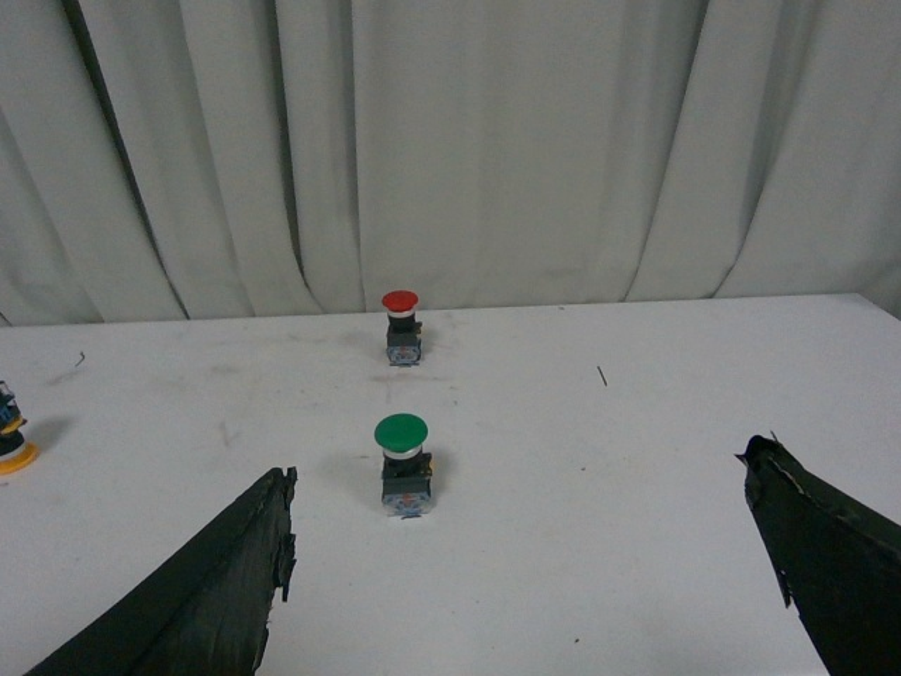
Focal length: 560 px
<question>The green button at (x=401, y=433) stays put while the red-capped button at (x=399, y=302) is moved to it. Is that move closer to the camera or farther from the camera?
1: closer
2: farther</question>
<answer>1</answer>
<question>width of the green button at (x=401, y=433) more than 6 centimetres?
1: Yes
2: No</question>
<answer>2</answer>
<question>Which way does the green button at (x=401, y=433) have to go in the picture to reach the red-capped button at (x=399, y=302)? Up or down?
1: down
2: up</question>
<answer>2</answer>
